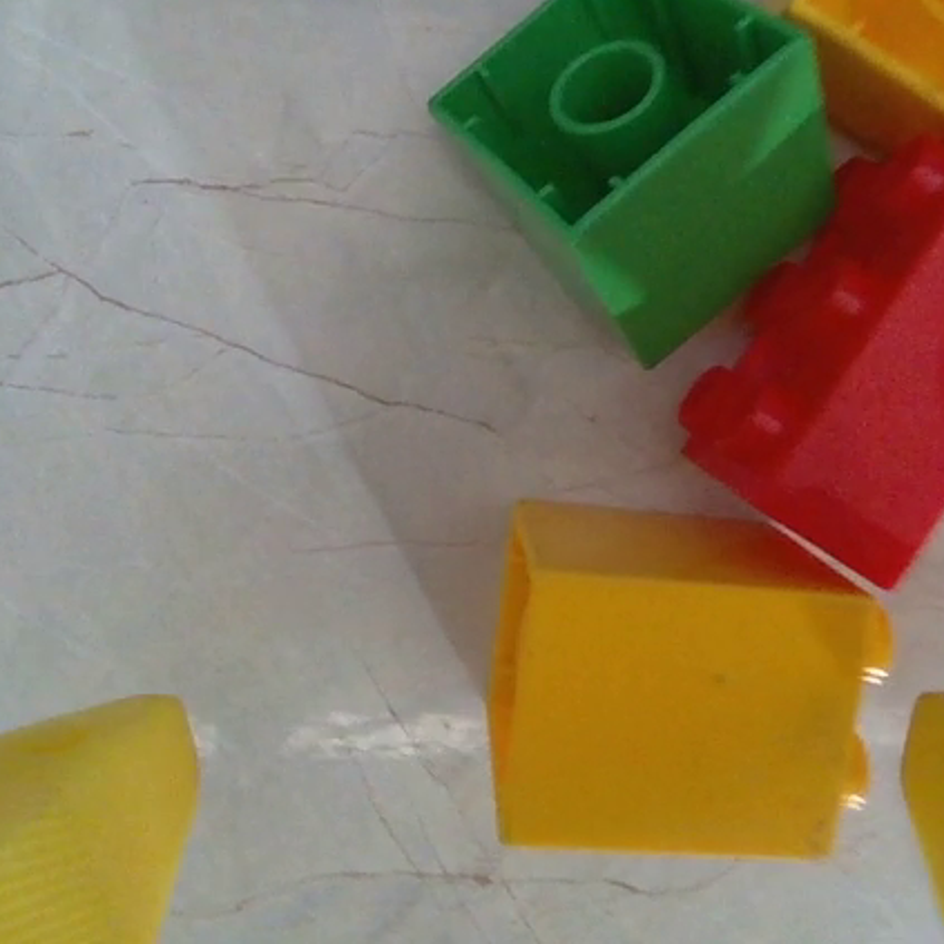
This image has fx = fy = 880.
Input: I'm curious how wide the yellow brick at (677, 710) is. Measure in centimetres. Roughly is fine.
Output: 5 centimetres.
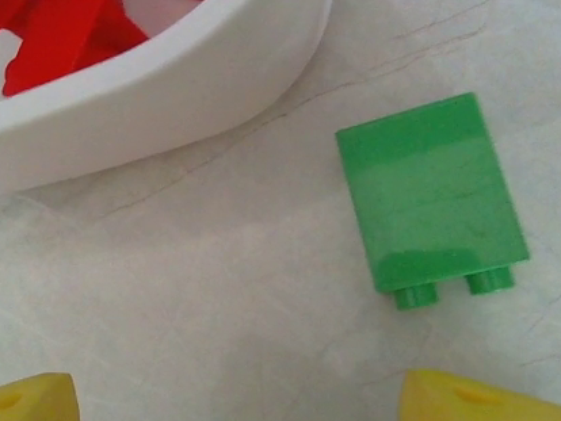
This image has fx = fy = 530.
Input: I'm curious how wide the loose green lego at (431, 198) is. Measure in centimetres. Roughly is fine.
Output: 3 centimetres.
